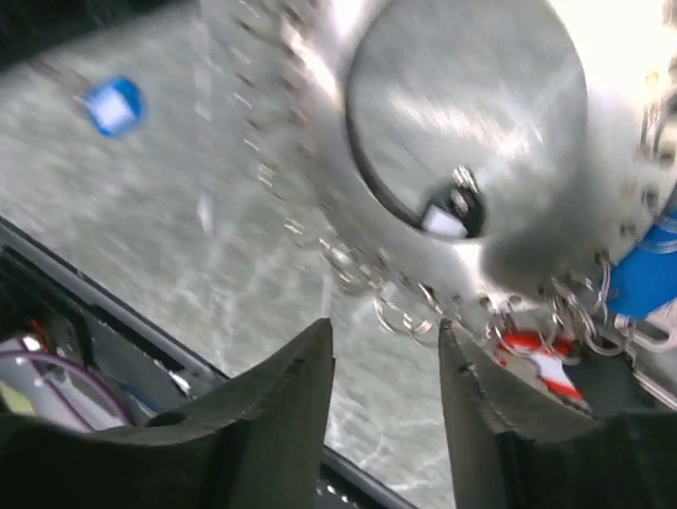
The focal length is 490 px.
Along the tool axis, the blue tag at 115,102 sits beyond the tool tip by 0.140 m.
The sideways correction needed to align the end effector with the blue tag at 115,102 is 0.143 m to the left.
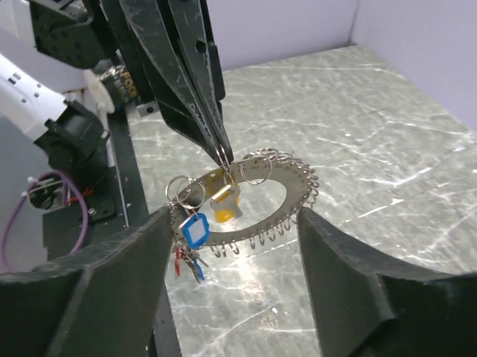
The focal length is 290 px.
Along the tool axis, the blue key tag at 196,230 sits beyond the tool tip by 0.025 m.
The sideways correction needed to align the end effector with the blue key tag at 196,230 is 0.029 m to the left.
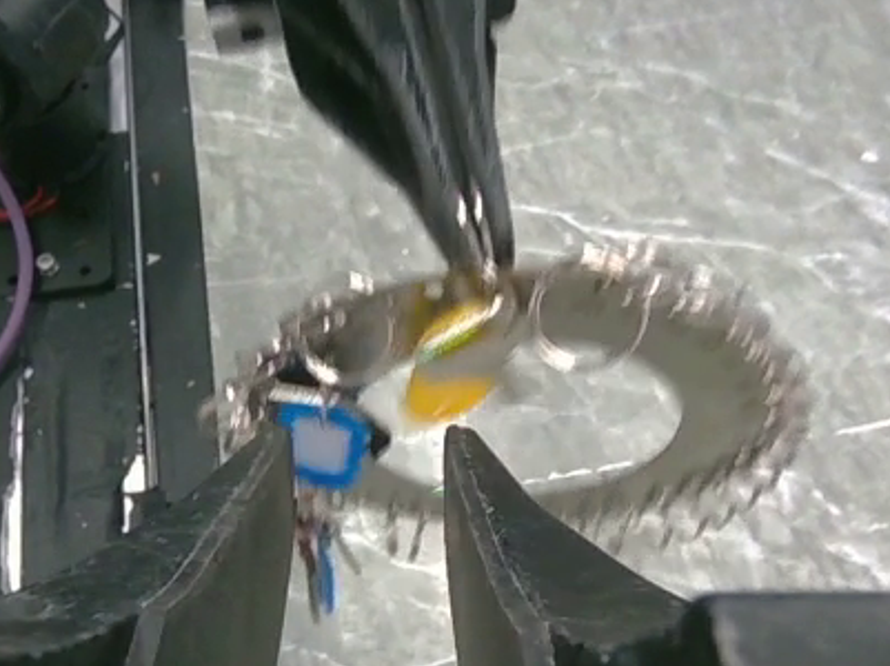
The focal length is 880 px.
Along the tool axis, the yellow tag at 431,398 sits beyond the tool tip by 0.029 m.
The sideways correction needed to align the end effector with the yellow tag at 431,398 is 0.013 m to the right.
